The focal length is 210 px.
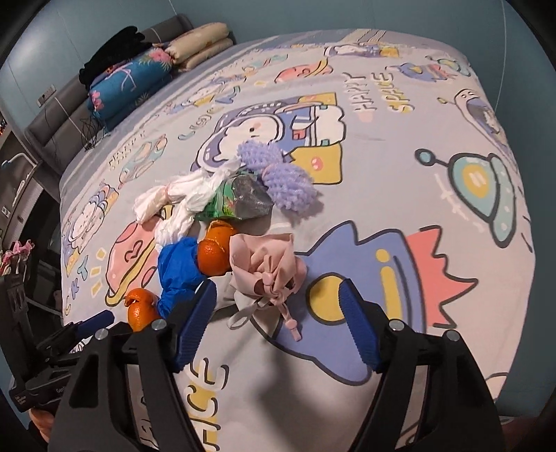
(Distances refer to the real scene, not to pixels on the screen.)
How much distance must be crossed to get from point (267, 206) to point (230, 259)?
0.10 m

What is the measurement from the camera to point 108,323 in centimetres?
18.1

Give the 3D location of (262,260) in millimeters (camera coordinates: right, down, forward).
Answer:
(-11, 24, 150)

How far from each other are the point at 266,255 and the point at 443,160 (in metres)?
0.25

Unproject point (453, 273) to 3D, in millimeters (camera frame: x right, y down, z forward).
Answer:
(160, 43, 142)

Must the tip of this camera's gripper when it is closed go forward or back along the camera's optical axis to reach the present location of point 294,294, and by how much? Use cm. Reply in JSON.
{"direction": "forward", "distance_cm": 5.4}

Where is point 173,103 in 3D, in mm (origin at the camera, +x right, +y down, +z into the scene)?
(-412, -487, 669)

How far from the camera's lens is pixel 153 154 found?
17.53 inches

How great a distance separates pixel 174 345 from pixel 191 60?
69.09 inches

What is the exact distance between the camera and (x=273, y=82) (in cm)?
46.1

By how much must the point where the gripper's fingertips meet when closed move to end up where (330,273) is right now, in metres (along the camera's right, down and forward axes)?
(0.046, 0.006, 0.055)

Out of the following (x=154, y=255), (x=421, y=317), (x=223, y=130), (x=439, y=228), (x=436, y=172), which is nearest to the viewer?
(x=421, y=317)

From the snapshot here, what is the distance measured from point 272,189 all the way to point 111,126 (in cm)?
143.6

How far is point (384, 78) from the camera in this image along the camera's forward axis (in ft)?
1.13

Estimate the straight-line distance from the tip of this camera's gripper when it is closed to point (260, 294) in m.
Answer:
0.02

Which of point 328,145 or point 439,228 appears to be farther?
point 328,145

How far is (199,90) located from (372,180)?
0.74 meters

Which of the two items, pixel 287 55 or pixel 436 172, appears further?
pixel 287 55

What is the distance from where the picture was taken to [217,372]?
0.508 feet

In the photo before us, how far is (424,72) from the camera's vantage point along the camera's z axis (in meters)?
0.33

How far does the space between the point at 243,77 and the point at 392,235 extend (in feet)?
2.18

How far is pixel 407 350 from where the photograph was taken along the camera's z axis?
0.06 metres

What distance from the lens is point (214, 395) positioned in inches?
5.61

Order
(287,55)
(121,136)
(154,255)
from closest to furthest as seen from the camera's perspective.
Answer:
(154,255) < (287,55) < (121,136)

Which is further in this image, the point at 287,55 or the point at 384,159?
the point at 287,55

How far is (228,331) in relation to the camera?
0.18 meters

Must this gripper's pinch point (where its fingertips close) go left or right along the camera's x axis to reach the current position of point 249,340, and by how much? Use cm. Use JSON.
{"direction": "left", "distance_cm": 2.6}
